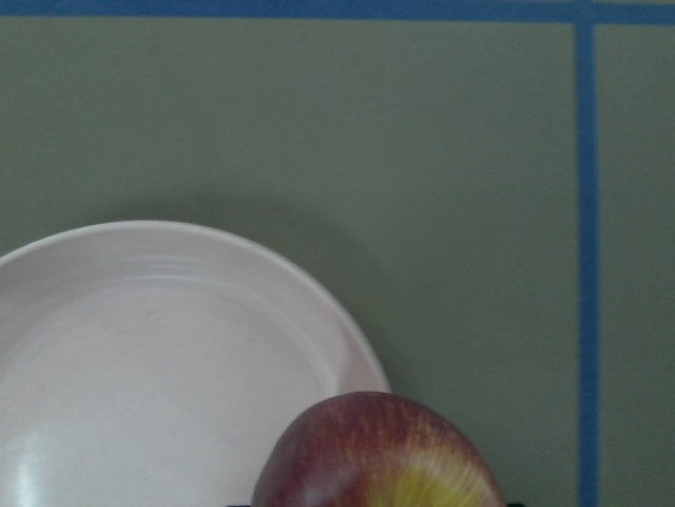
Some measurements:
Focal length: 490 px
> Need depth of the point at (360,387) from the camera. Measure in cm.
20.1 cm.
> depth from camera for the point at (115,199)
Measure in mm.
214 mm.
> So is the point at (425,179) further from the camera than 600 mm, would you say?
Nope.
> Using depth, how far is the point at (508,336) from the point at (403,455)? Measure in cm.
11.3 cm.
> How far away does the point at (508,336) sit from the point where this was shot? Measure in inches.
9.1 in.
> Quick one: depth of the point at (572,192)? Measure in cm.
23.5 cm.
